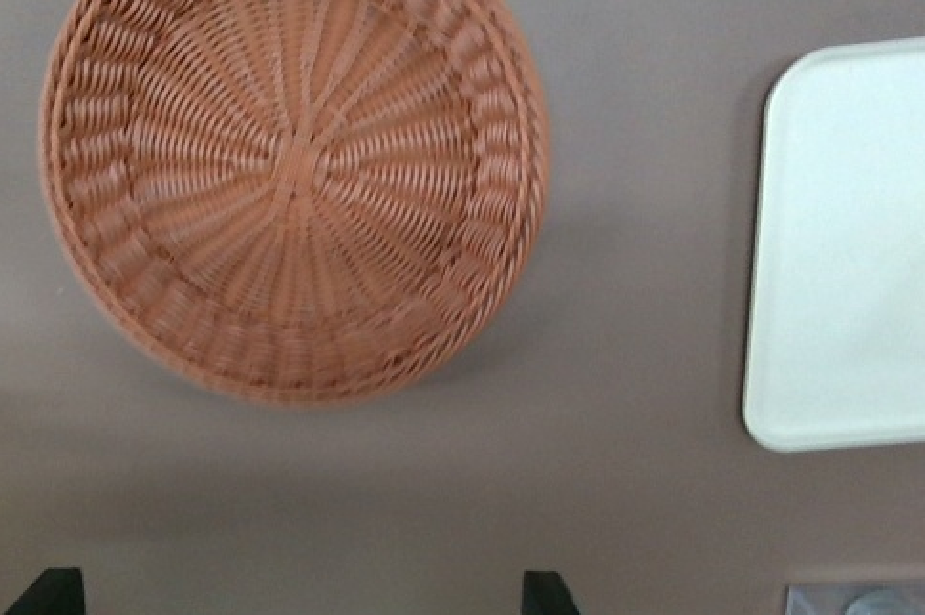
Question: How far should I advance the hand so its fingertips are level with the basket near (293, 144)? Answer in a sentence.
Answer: Measured along the approach axis, the fingertips are short of the basket near (293, 144) by 321mm.

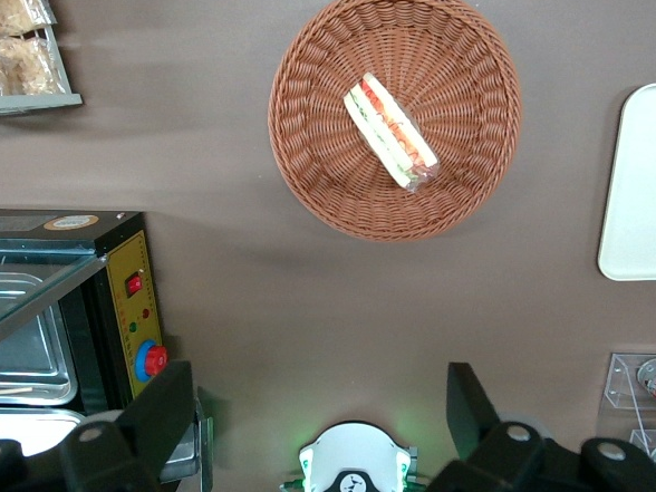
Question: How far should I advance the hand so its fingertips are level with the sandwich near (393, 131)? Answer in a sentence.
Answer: Measured along the approach axis, the fingertips are short of the sandwich near (393, 131) by 326mm.

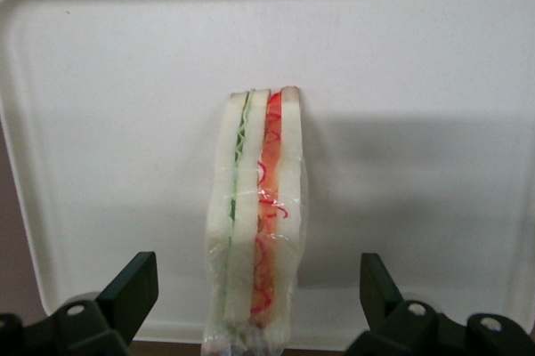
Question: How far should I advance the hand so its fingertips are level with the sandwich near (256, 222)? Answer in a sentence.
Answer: Measured along the approach axis, the fingertips are short of the sandwich near (256, 222) by 13mm.

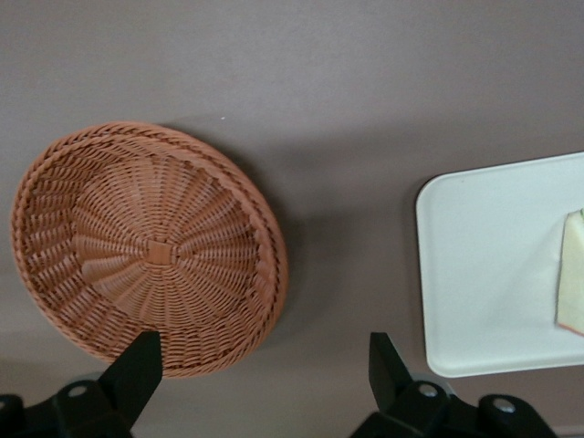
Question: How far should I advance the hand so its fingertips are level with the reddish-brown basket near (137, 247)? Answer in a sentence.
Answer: Measured along the approach axis, the fingertips are short of the reddish-brown basket near (137, 247) by 246mm.

